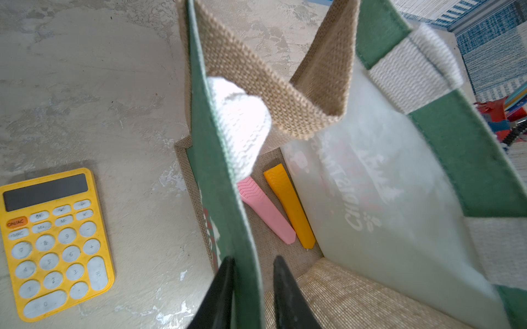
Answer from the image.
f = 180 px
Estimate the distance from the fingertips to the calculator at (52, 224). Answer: 252 mm
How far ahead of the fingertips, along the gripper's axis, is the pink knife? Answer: 166 mm
